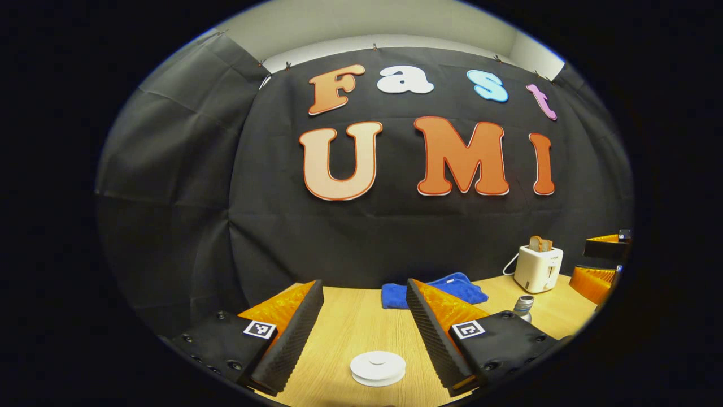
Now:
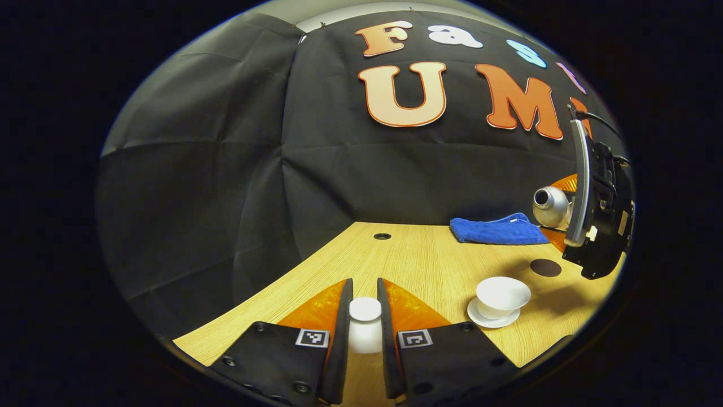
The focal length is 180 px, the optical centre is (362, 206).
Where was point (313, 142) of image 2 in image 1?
[255, 208]
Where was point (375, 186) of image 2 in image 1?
[309, 253]
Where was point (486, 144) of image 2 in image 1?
[417, 212]
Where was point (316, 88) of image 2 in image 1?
[263, 152]
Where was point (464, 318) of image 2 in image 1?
[350, 378]
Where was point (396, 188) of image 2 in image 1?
[327, 256]
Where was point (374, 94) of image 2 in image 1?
[310, 163]
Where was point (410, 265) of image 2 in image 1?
[325, 331]
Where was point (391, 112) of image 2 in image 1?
[324, 184]
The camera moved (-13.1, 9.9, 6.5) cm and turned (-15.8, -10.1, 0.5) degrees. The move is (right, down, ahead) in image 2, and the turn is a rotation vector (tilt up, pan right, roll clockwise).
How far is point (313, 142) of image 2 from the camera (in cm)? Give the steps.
Match in image 1: (255, 208)
Lens distortion: too large to triangulate
Depth: about 62.2 cm
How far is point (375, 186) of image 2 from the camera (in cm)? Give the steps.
Match in image 1: (309, 253)
Lens distortion: too large to triangulate
Depth: about 65.1 cm
